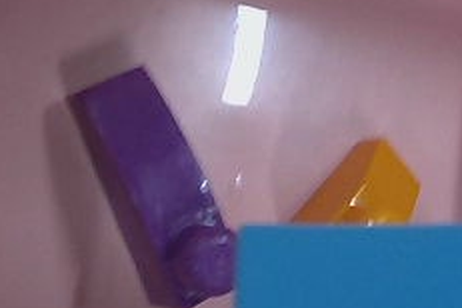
### Camera-to-purple block at <179, 237> range (metres)? Round it.
0.36

### What is the longest dimension of the purple block at <179, 237> (metres)? Round it.
0.09

### What's the camera depth reading for the orange block at <373, 189> (metres)? Round it.
0.42

### Give an estimate of the distance between the purple block at <179, 237> and the orange block at <373, 189>. Give it in metres. Round it.
0.10

